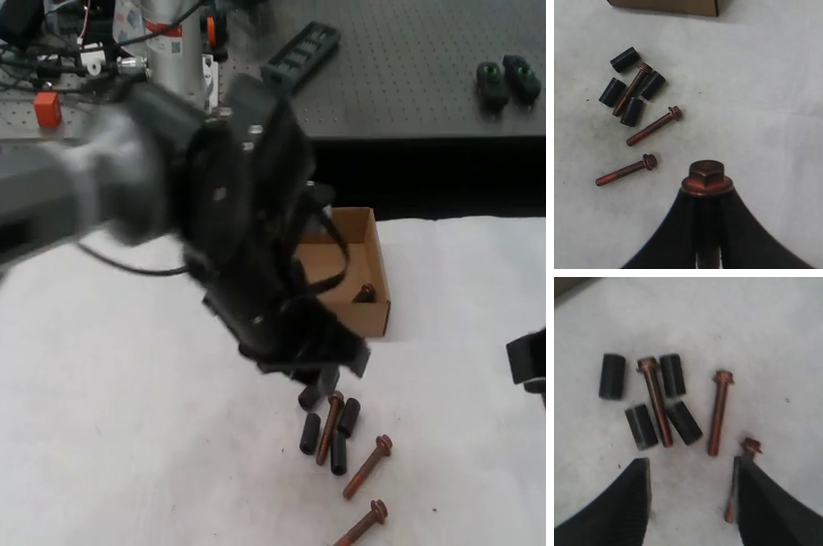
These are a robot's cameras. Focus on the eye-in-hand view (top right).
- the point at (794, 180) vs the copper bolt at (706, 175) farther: The point at (794, 180)
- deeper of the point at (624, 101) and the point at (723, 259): The point at (624, 101)
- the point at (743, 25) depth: 329 millimetres
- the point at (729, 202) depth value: 99 millimetres
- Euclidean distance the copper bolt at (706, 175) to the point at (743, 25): 280 millimetres
